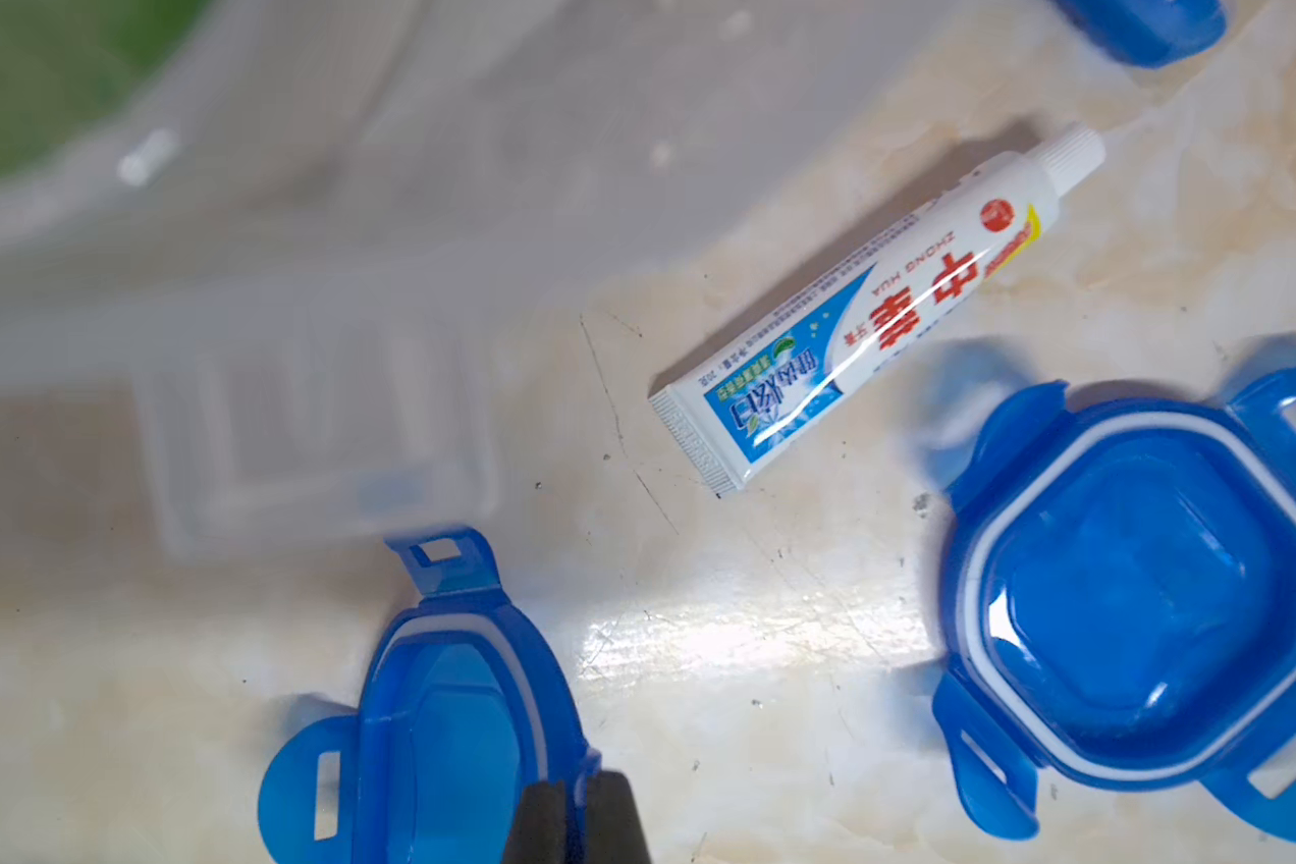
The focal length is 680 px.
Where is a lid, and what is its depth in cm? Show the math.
Pixel: (1141, 556)
Opposite edges: (1165, 401), (1190, 778)
Apparent size = √((1190 - 1165)² + (778 - 401)²) = 378 px
Real size ≈ 8.5 cm
Depth = focal length · real size / apparent size = 680 · 8.5 / 378 = 15.3 cm
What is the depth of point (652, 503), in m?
0.17
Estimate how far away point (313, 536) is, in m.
0.17
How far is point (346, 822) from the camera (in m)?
0.17
